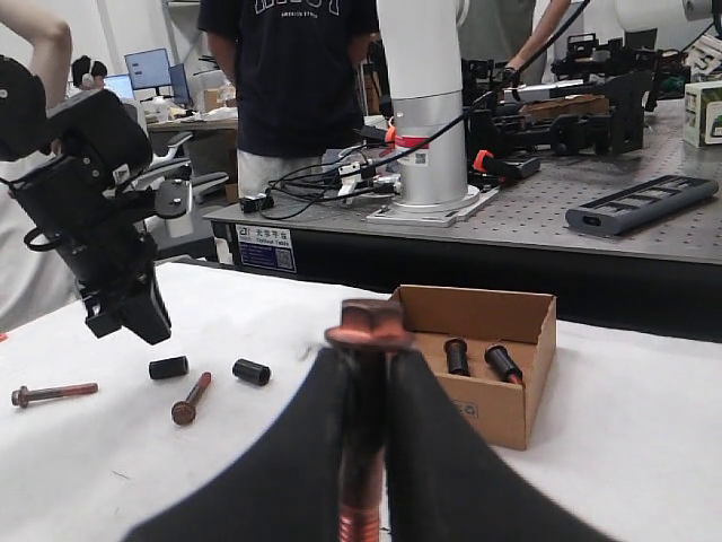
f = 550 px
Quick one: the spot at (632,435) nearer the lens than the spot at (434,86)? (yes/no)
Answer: yes
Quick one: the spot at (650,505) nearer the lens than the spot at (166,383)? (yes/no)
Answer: yes
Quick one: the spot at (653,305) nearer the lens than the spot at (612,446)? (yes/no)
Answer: no
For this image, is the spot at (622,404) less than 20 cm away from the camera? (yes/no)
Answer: no
